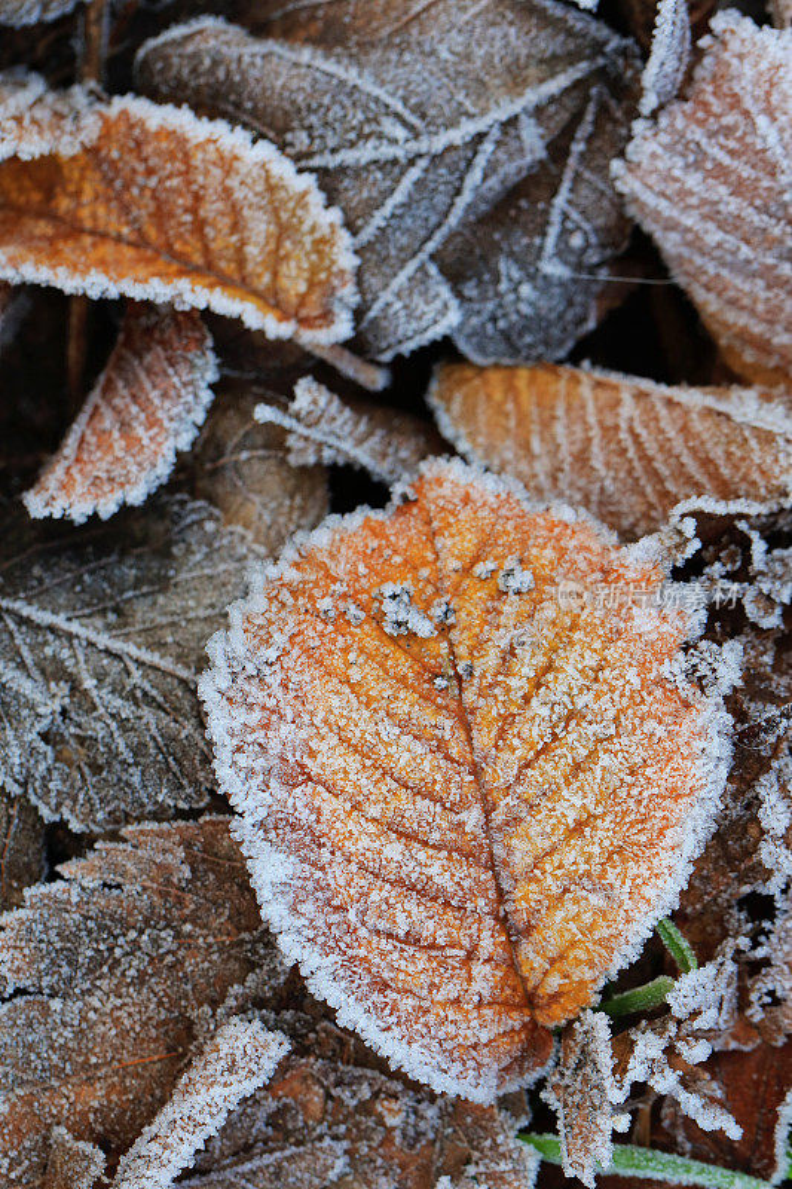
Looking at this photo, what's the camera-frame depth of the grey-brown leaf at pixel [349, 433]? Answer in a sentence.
I'd say 13.1 centimeters.
